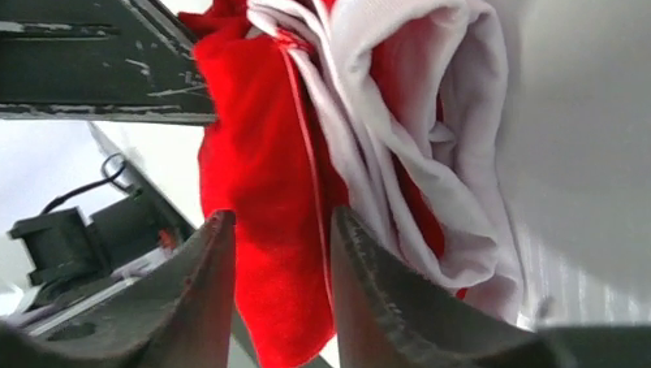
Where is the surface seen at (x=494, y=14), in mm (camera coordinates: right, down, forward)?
(31, -32, 106)

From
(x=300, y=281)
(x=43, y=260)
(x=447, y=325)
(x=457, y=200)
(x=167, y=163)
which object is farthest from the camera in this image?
(x=43, y=260)

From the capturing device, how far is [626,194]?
4.03 inches

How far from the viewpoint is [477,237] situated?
0.444ft

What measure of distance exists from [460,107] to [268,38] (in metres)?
0.048

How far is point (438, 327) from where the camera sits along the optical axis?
7.7 centimetres

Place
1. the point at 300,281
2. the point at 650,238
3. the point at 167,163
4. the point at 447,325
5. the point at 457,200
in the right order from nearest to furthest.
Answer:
the point at 447,325 < the point at 650,238 < the point at 457,200 < the point at 300,281 < the point at 167,163

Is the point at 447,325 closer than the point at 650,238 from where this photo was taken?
Yes

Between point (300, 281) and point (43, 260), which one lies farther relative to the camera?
point (43, 260)

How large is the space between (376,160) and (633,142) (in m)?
0.052

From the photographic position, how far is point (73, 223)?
554mm

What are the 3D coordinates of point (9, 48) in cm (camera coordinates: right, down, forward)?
(-8.9, -3.8, 15.1)

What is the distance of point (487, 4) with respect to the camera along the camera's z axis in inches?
4.17

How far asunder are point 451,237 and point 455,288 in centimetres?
1.3

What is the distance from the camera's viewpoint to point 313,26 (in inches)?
5.05

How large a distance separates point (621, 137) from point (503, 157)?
0.093ft

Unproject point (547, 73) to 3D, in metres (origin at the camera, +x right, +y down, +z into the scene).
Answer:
(0.039, -0.020, 0.104)

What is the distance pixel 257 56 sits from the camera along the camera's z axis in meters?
0.136

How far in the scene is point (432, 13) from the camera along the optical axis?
104 mm

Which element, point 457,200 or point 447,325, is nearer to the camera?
point 447,325

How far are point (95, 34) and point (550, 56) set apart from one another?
0.116 meters

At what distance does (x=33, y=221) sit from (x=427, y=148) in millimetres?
524

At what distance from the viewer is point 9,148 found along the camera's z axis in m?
0.744
